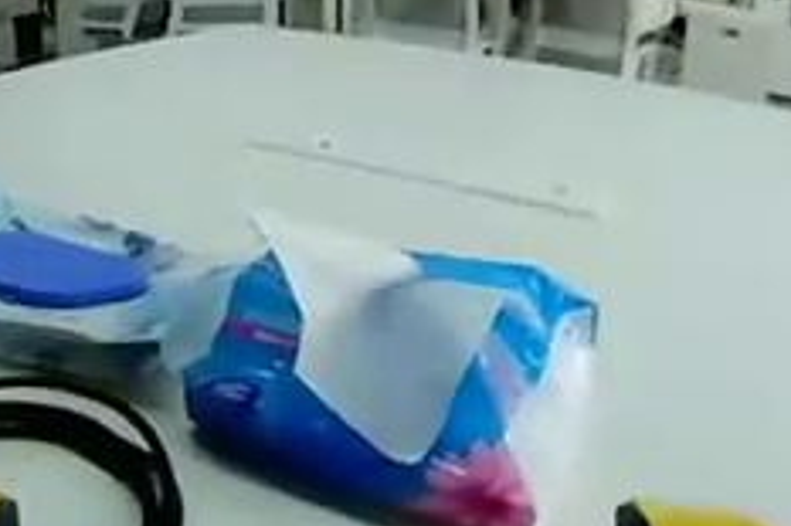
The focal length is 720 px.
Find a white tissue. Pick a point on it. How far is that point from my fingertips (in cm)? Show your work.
Where the fingertips would meet: pixel (356, 485), depth ≈ 12.8 cm
White tissue: pixel (392, 341), depth ≈ 23.4 cm
Ahead = object depth - fingertip depth = 23.4 - 12.8 = 10.6 cm
Right of the fingertips ≈ 2.0 cm
Down from the fingertips ≈ -0.6 cm
Total distance = sqrt(ahead^2 + right^2 + down^2) = sqrt(10.6^2 + 2.0^2 + (-0.6)^2) = 10.8 cm
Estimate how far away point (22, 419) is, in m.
0.25
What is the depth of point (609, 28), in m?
2.75
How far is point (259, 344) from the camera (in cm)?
25.5
